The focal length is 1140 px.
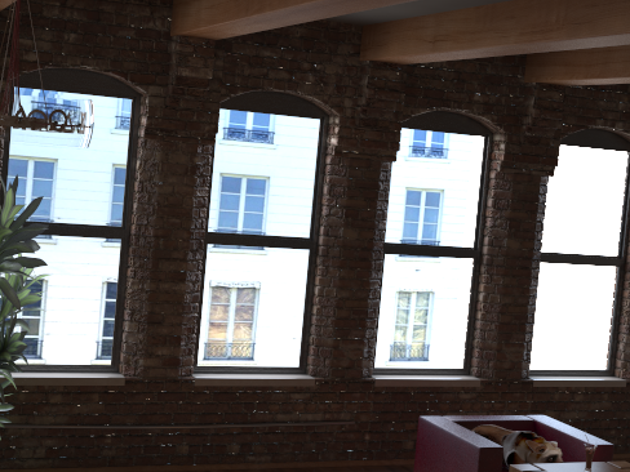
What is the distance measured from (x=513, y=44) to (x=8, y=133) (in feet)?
9.70

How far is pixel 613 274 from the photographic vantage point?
995 centimetres

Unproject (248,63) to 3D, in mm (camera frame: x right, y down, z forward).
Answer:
(-480, -1248, 8268)

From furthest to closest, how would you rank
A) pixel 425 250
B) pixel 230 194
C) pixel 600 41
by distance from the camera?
pixel 425 250, pixel 230 194, pixel 600 41

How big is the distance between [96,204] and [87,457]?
1.79 m

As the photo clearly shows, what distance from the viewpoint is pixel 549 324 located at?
974cm

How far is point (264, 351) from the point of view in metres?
8.77

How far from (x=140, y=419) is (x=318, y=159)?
92.9 inches

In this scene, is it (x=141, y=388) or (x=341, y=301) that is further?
(x=341, y=301)

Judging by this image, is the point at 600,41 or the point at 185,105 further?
the point at 185,105

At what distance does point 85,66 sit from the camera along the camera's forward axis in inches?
308

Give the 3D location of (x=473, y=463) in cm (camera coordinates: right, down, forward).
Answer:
(103, 149, 747)

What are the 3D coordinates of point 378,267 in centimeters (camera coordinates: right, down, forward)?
(50, 25, 894)

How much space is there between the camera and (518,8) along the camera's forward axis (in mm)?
6582

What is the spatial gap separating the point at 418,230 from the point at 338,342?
1153mm

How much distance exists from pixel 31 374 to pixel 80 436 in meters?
0.56

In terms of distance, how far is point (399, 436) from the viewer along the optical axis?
9.09m

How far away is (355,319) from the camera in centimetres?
885

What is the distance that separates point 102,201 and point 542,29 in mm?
3481

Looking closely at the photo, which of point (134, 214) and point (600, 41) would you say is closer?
point (600, 41)

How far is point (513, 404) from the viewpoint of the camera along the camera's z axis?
9469 millimetres

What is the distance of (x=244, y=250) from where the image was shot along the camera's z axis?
8.62 metres

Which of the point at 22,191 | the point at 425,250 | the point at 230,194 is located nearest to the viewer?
the point at 22,191
